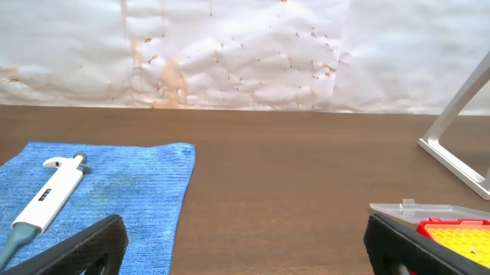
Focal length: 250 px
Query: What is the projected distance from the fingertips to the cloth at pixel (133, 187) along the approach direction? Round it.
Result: Estimated 8 inches.
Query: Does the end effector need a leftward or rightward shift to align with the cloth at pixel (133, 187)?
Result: My answer: left.
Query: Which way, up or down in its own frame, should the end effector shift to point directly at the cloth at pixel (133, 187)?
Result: Go down.
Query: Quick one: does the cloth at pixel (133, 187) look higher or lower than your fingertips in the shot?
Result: The cloth at pixel (133, 187) is higher in the shot.
